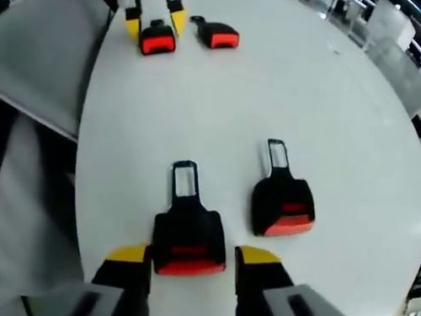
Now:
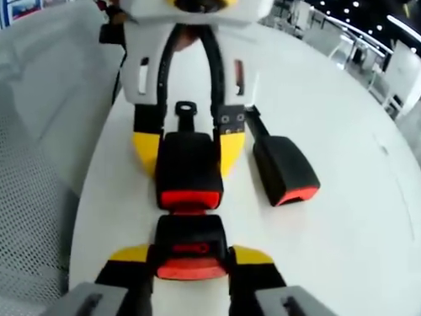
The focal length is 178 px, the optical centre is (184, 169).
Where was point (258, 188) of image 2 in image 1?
[201, 44]
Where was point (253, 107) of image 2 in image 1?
[200, 17]
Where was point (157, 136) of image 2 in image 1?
[138, 19]
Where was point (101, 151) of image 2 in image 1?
[104, 46]
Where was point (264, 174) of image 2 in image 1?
[203, 36]
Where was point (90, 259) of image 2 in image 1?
[101, 83]
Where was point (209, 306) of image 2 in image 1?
[174, 86]
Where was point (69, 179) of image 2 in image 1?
[83, 64]
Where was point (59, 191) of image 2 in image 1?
[78, 68]
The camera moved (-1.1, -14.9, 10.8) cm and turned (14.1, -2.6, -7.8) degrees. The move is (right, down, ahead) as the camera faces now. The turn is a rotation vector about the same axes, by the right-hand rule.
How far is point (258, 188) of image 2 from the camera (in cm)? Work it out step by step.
In image 1: (201, 44)
Lens distortion: too large to triangulate
Depth ≈ 16.3 cm
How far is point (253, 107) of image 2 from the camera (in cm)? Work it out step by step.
In image 1: (200, 17)
Lens distortion: too large to triangulate
Depth ≈ 23.3 cm
